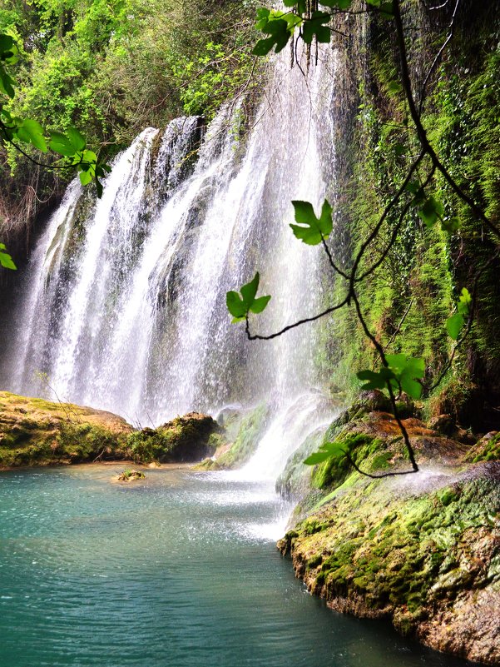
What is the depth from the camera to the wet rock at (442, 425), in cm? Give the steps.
Edges: (428, 425), (455, 425)
True span parallel to the image plane ≈ 27.0 cm
Span in pixels = 455 - 428 = 27 px
Focal length ≈ 640 px
Depth = focal length * true span / span in pixels = 640 * 27.0 / 27 = 640.0 cm
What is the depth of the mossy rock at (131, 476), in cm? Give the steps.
Edges: (117, 477), (145, 476)
True span parallel to the image plane ≈ 37.1 cm
Span in pixels = sqrt((145 - 117)^2 + (477 - 476)^2) = 28 px
Depth = focal length * true span / span in pixels = 640 * 37.1 / 28 = 848.0 cm
